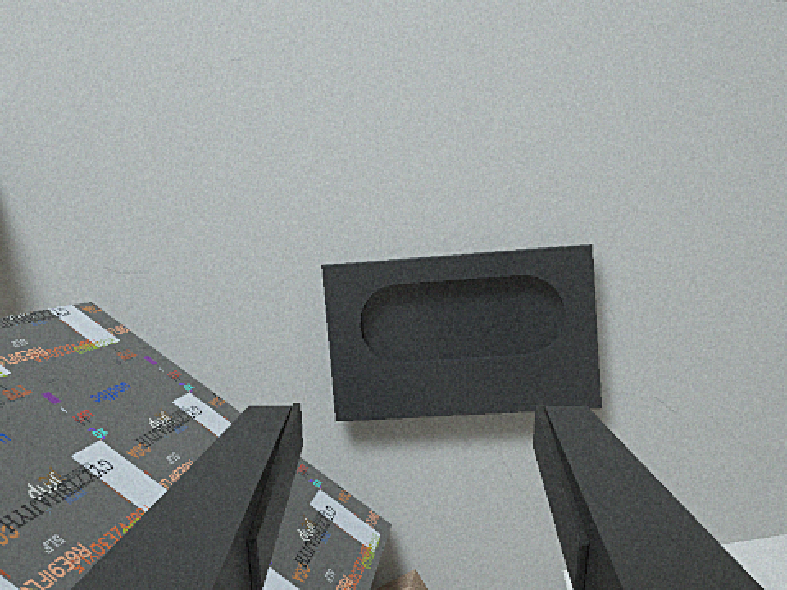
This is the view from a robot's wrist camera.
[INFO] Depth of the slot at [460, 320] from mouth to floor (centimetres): 0.5
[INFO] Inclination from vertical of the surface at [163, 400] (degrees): 0
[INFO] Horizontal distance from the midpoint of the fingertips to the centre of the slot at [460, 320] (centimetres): 0.3
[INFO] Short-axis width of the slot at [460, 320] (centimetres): 2.9
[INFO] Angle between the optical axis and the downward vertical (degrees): 10
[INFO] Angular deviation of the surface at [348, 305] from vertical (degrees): 90
